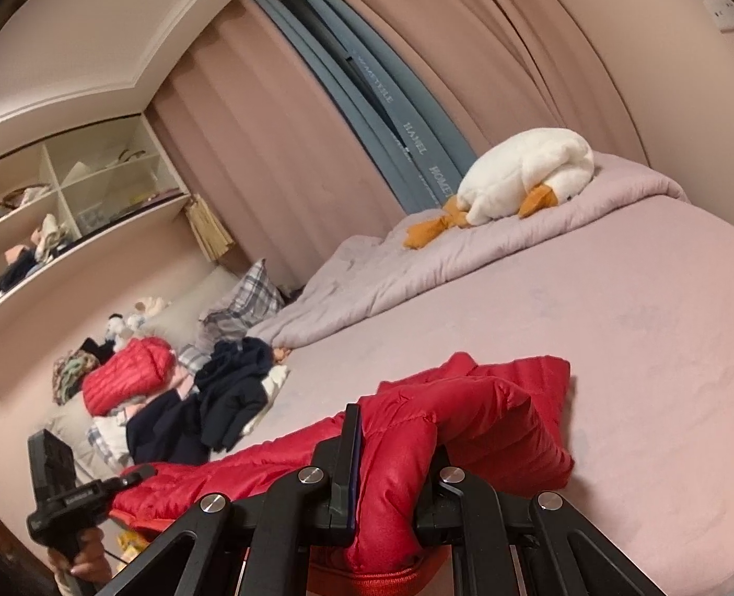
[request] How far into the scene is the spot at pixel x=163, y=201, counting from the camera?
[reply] That's 5.2 ft.
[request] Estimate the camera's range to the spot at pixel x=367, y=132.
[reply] Approximately 4.6 ft.
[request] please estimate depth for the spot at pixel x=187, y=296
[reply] Depth: 5.1 ft.
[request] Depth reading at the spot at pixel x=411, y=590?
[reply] Depth: 0.2 ft.
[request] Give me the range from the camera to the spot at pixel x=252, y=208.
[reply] About 5.8 ft.
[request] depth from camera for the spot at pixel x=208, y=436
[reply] About 2.6 ft.
